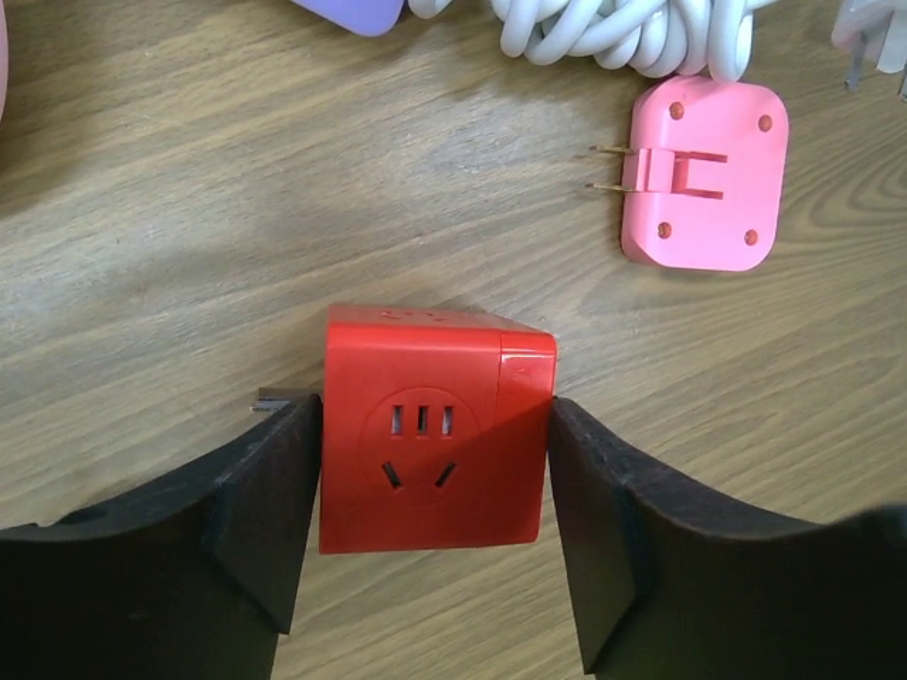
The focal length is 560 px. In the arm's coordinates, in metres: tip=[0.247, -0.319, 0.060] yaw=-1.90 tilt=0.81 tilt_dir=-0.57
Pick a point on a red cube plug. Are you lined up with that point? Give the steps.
Red cube plug: pixel (440, 395)
Spot straight below the gripper: (435, 408)
Gap right in the picture ≈ -0.003 m
Gap up in the picture ≈ 0.008 m
Picture right, in the arm's axes = (cos(yaw), sin(yaw)) = (cos(-1.90), sin(-1.90)) = (-0.323, -0.946)
Picture up, in the arm's axes = (-sin(yaw), cos(yaw)) = (0.946, -0.323)
Move = gap right * picture right + gap up * picture up = -0.003 * (-0.323, -0.946) + 0.008 * (0.946, -0.323) = (0.009, 0.000) m
Target = tip + move = (0.247, -0.319) + (0.009, 0.000) = (0.256, -0.319) m
Distance to move = sqrt(0.009^2 + 0.000^2) = 0.009 m
Lined up (within 0.02 m)? 0.009 < 0.02, so yes
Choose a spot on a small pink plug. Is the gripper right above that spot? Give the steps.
Small pink plug: pixel (703, 166)
Spot straight below the gripper: (435, 408)
Gap right in the picture ≈ 0.102 m
Gap up in the picture ≈ 0.074 m
Picture right, in the arm's axes = (cos(yaw), sin(yaw)) = (cos(-1.90), sin(-1.90)) = (-0.323, -0.946)
Picture up, in the arm's axes = (-sin(yaw), cos(yaw)) = (0.946, -0.323)
Move = gap right * picture right + gap up * picture up = 0.102 * (-0.323, -0.946) + 0.074 * (0.946, -0.323) = (0.037, -0.120) m
Target = tip + move = (0.247, -0.319) + (0.037, -0.120) = (0.284, -0.439) m
Distance to move = sqrt(0.037^2 + (-0.120)^2) = 0.126 m
Lined up (within 0.02 m)? 0.126 >= 0.02, so no
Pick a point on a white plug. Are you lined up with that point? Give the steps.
White plug: pixel (870, 27)
Spot straight below the gripper: (435, 408)
Gap right in the picture ≈ 0.126 m
Gap up in the picture ≈ 0.105 m
Picture right, in the arm's axes = (cos(yaw), sin(yaw)) = (cos(-1.90), sin(-1.90)) = (-0.323, -0.946)
Picture up, in the arm's axes = (-sin(yaw), cos(yaw)) = (0.946, -0.323)
Move = gap right * picture right + gap up * picture up = 0.126 * (-0.323, -0.946) + 0.105 * (0.946, -0.323) = (0.059, -0.153) m
Target = tip + move = (0.247, -0.319) + (0.059, -0.153) = (0.306, -0.472) m
Distance to move = sqrt(0.059^2 + (-0.153)^2) = 0.164 m
Lined up (within 0.02 m)? 0.164 >= 0.02, so no
